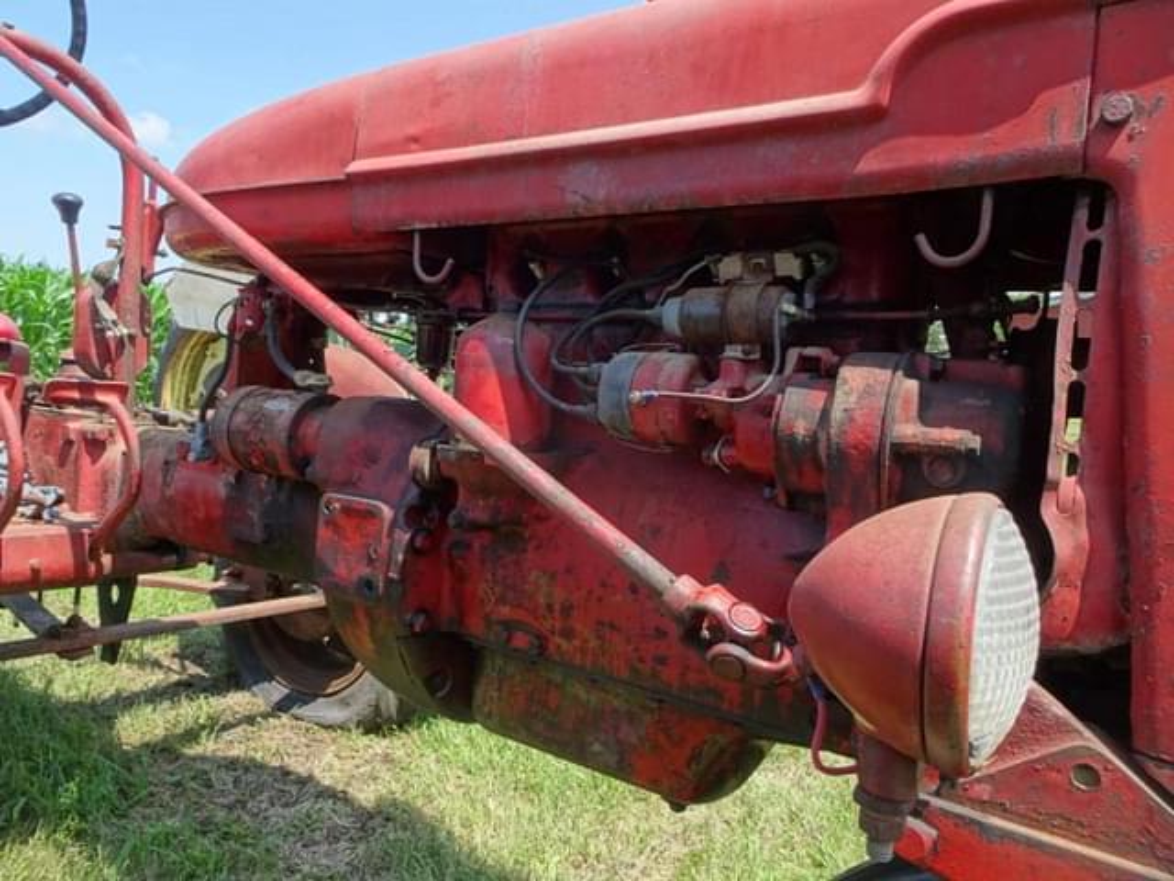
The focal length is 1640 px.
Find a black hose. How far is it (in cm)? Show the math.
Location: (523, 342)
Opposite edges: (538, 283), (554, 408)
Span in pixels = √((554 - 538)² + (408 - 283)²) = 126 px
True span ≈ 10.3 cm
Depth = focal length · true span / span in pixels = 1640 · 10.3 / 126 = 134.1 cm
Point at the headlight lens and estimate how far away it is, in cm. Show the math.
Location: (1002, 637)
Opposite edges: (985, 760), (1009, 514)
Span in pixels = √((1009 - 985)² + (760 - 514)²) = 247 px
True span ≈ 15.9 cm
Depth = focal length · true span / span in pixels = 1640 · 15.9 / 247 = 105.6 cm
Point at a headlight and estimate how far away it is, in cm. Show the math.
Location: (927, 626)
Opposite edges: (905, 505), (956, 773)
Span in pixels = √((956 - 905)² + (773 - 505)²) = 273 px
True span ≈ 17.5 cm
Depth = focal length · true span / span in pixels = 1640 · 17.5 / 273 = 105.1 cm
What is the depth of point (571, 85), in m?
1.32
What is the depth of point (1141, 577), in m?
1.10
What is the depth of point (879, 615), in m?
1.05
